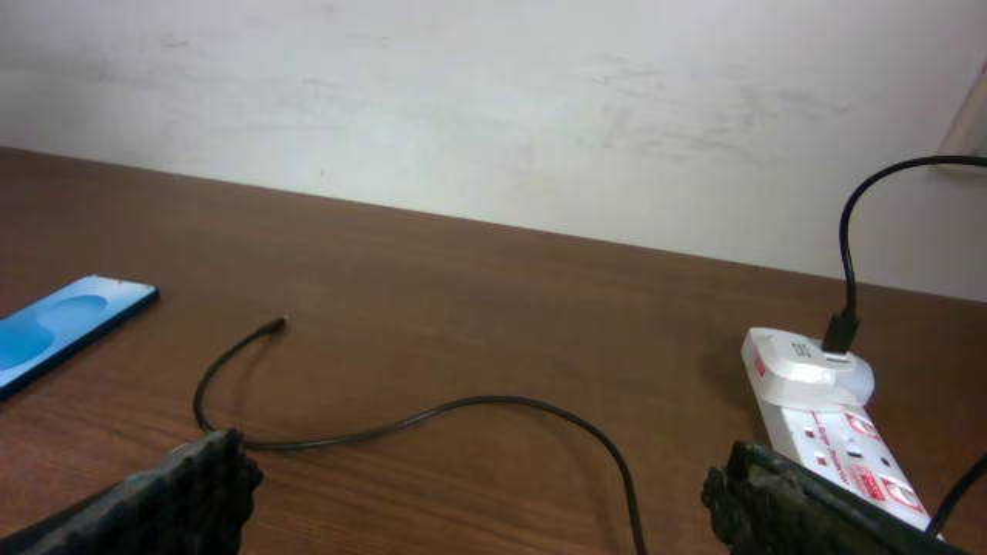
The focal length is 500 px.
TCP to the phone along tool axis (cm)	26
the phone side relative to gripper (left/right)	left
